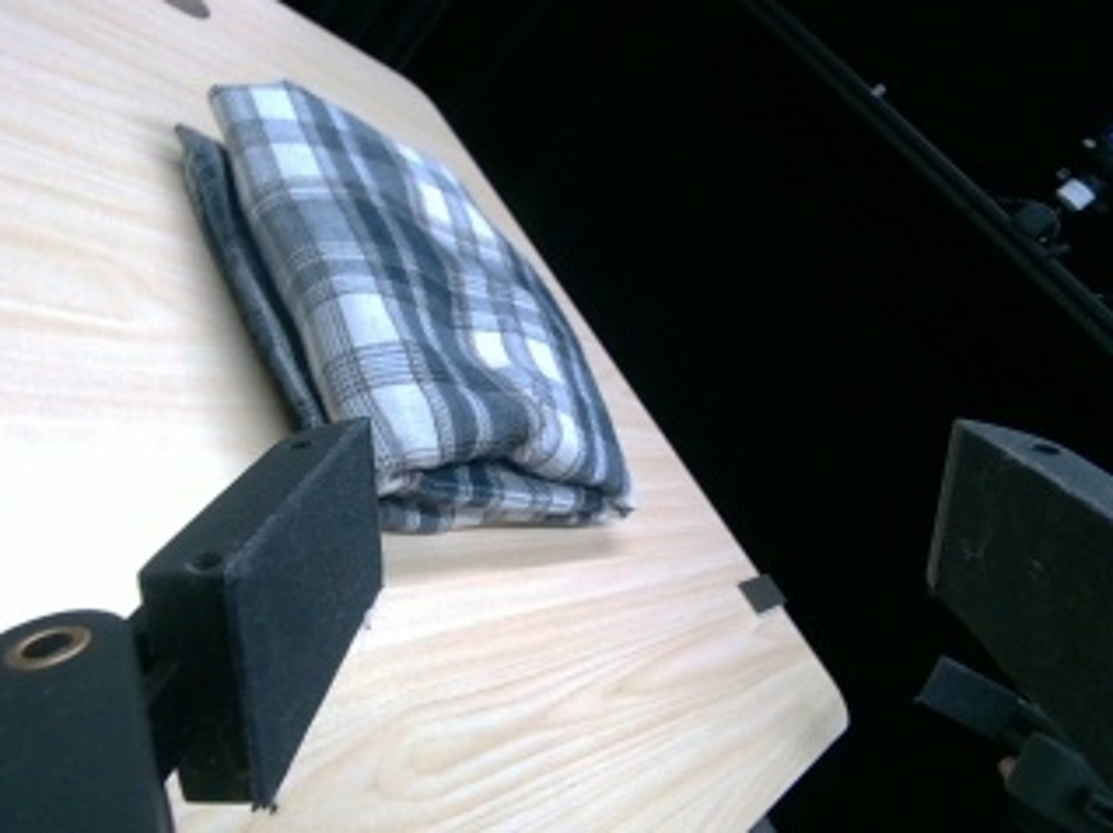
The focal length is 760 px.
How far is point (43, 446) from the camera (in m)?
0.19
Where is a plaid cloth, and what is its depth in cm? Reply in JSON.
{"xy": [407, 299], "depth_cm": 27.2}
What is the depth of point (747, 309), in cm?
135.2
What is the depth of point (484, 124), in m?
1.67
